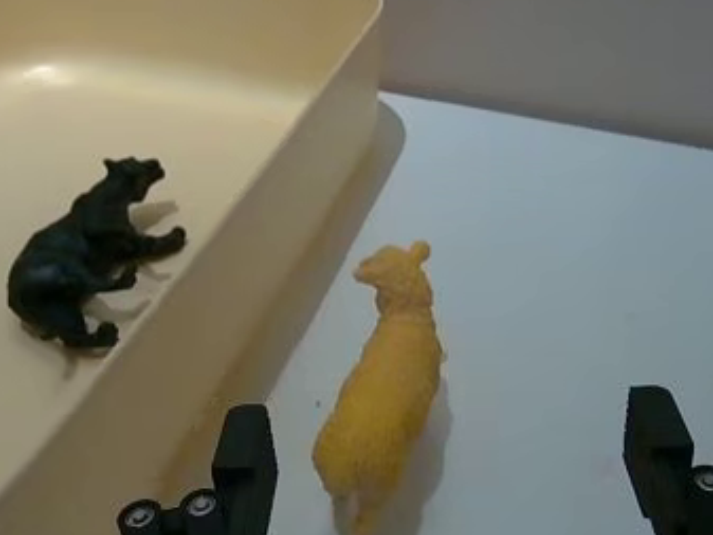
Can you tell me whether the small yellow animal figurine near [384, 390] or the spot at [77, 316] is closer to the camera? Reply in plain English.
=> Of the small yellow animal figurine near [384, 390] and the spot at [77, 316], the camera is closer to the small yellow animal figurine near [384, 390].
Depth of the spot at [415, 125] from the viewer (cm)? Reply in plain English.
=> The range from the camera to the spot at [415, 125] is 45.7 centimeters.
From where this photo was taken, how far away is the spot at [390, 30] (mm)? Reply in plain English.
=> The depth of the spot at [390, 30] is 466 millimeters.
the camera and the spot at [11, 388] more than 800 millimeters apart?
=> No.
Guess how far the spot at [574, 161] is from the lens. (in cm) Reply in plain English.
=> Along the camera's viewing axis, the spot at [574, 161] is 43.0 centimeters out.
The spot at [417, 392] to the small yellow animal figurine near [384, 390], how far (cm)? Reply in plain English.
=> The 3D distance between the spot at [417, 392] and the small yellow animal figurine near [384, 390] comes to 1.2 centimeters.
